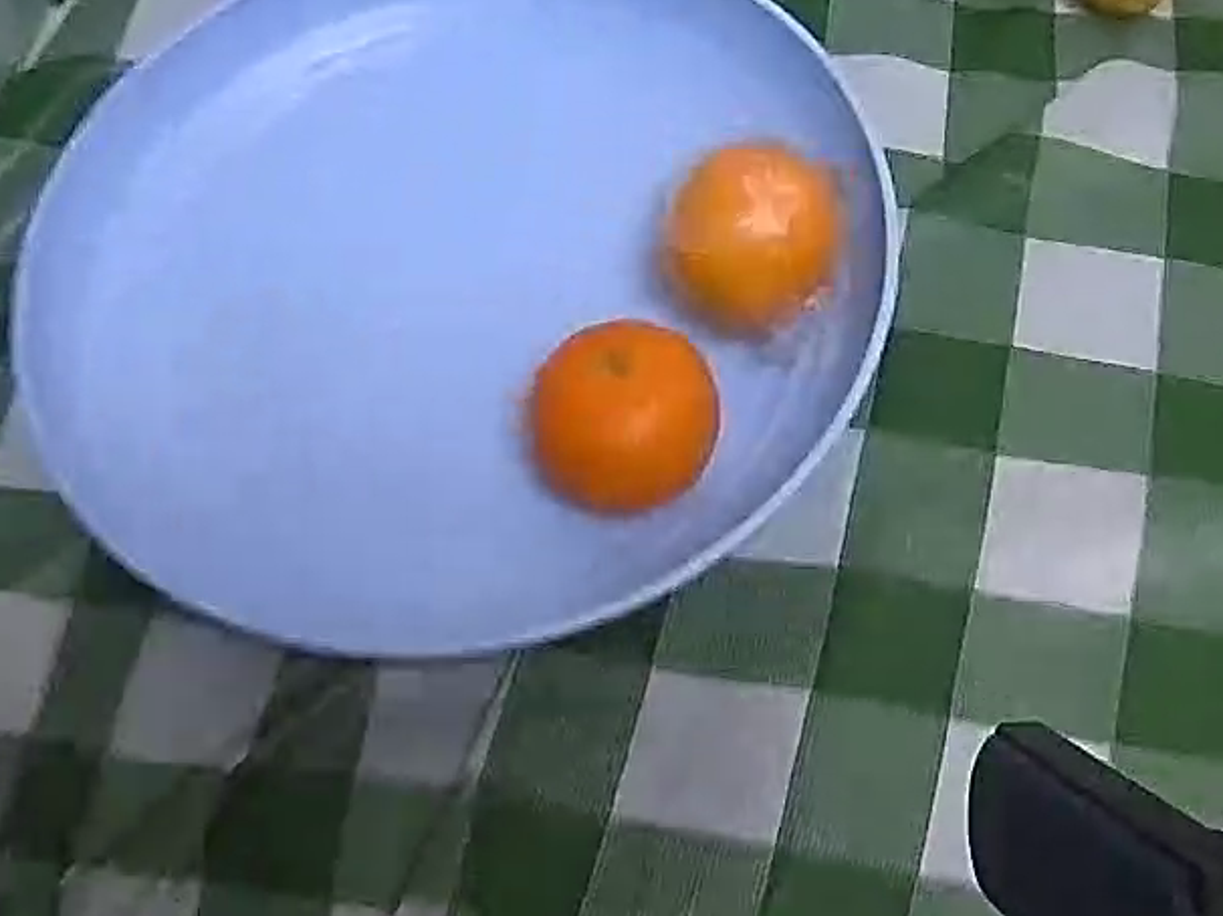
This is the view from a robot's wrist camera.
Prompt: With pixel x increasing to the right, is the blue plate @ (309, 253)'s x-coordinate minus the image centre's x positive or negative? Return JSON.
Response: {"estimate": "negative"}

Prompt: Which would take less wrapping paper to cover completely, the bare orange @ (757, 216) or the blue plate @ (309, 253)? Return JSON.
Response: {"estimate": "the bare orange"}

